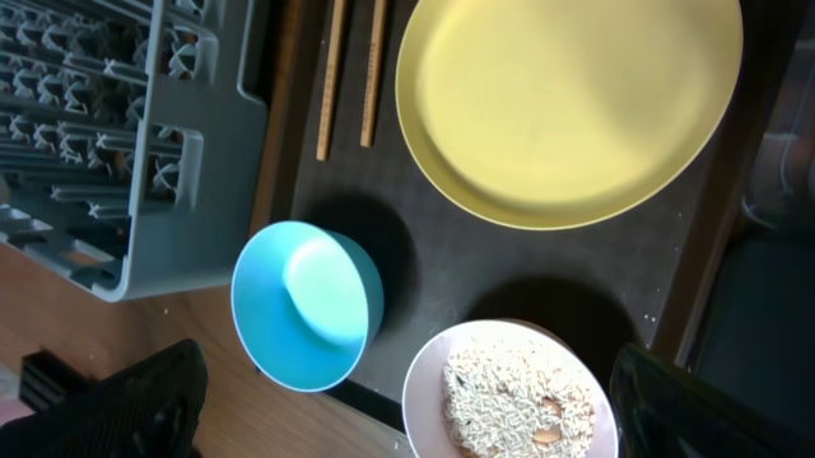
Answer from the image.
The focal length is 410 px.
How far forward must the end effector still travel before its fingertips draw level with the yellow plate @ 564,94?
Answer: Approx. 0.192 metres.
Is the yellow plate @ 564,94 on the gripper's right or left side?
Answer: I'm going with right.
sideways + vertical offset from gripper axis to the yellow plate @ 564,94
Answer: It's 0.097 metres to the right and 0.040 metres up in the gripper's frame.
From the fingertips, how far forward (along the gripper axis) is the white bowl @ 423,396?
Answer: 0.133 metres.
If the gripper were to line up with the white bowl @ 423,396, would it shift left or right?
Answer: Looks like right.
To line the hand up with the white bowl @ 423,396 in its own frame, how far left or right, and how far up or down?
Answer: The in-plane displacement from the gripper axis to the white bowl @ 423,396 amounts to 0.012 metres to the right and 0.147 metres down.
